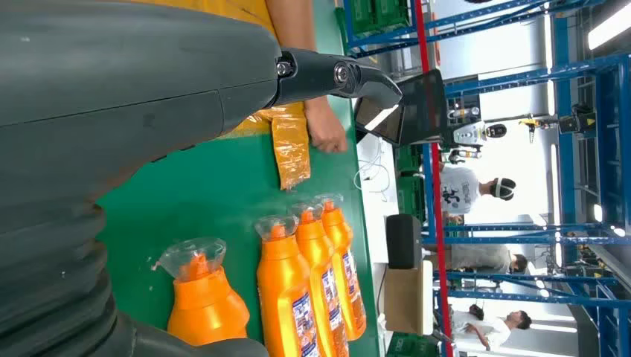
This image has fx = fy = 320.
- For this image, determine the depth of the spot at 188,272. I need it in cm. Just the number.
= 29.2
